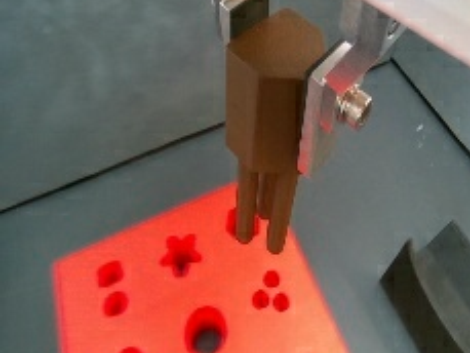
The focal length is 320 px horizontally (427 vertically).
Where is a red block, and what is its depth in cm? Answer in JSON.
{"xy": [226, 339], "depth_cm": 29.0}
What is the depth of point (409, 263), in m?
0.328
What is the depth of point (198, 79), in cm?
45.0
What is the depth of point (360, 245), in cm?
40.4
